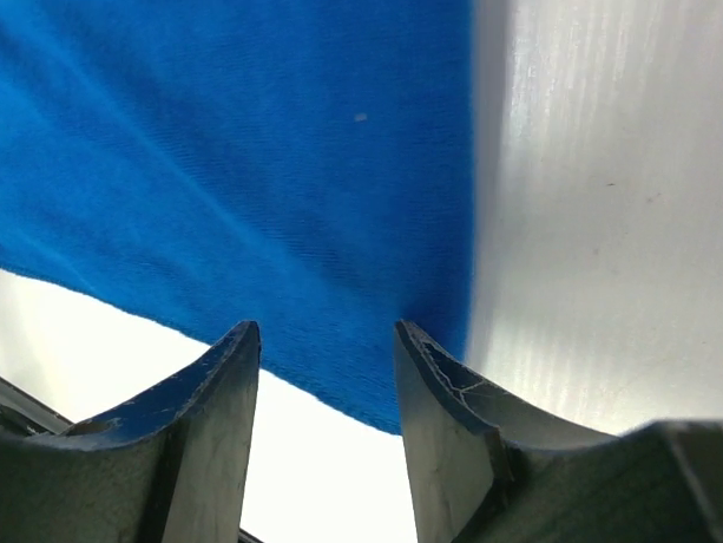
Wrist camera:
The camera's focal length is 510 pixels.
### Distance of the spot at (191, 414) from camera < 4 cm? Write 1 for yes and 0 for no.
0

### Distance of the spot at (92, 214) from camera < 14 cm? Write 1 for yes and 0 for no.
0

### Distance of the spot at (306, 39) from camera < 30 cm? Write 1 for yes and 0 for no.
1

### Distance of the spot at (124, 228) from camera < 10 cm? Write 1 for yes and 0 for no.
0

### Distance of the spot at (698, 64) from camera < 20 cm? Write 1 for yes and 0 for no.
1

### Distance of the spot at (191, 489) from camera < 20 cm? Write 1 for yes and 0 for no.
1

